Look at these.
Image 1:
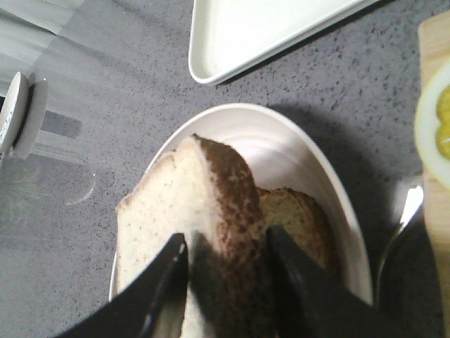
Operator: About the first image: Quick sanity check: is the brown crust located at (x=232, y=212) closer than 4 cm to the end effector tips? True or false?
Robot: True.
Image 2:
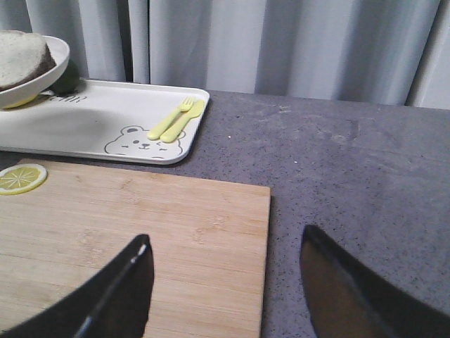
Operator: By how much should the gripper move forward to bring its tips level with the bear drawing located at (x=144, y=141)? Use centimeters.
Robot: 40.9 cm.
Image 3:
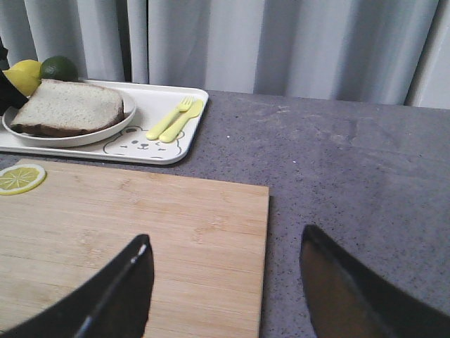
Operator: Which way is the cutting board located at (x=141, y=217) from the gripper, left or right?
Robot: Easy: left.
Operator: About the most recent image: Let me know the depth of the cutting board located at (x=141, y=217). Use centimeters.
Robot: Roughly 37.0 cm from the viewpoint.
